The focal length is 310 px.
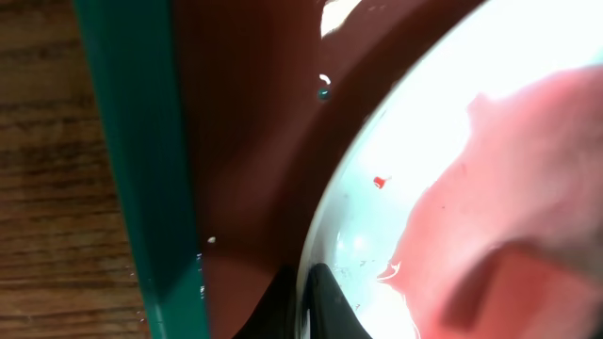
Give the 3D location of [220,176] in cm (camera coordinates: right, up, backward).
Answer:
(-2.3, -0.2, -8.5)

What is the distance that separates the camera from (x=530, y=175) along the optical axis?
90 mm

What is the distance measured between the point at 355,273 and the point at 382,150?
0.042m

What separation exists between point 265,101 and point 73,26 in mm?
47

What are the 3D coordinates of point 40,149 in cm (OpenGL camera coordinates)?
(-6.9, 0.6, -7.9)

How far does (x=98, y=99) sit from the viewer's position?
7.6 centimetres

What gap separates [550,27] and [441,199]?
0.166 feet

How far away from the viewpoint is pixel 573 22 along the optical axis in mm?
78

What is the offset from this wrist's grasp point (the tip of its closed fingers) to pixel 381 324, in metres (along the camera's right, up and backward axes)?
(0.029, -0.021, -0.013)

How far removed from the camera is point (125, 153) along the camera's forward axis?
0.079m

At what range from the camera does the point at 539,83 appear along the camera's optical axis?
0.262ft

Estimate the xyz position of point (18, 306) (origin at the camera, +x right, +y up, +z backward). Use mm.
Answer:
(-92, -44, -98)

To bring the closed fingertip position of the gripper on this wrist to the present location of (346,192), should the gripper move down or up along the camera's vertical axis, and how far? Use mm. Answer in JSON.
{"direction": "up", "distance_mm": 27}

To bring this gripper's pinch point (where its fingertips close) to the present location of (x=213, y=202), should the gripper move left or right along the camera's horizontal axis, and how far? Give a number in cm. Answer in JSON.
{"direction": "left", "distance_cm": 2.5}

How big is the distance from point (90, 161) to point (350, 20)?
0.077 meters

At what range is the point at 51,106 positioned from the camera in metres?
0.076

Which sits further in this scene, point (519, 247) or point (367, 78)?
point (519, 247)

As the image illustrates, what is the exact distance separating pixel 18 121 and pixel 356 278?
103 millimetres

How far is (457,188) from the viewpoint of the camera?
0.089 m

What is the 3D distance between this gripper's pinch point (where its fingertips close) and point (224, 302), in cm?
3.0

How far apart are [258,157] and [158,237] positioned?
0.038 meters

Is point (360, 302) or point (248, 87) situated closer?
point (248, 87)

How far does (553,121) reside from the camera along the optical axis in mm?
85

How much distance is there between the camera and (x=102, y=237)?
92mm
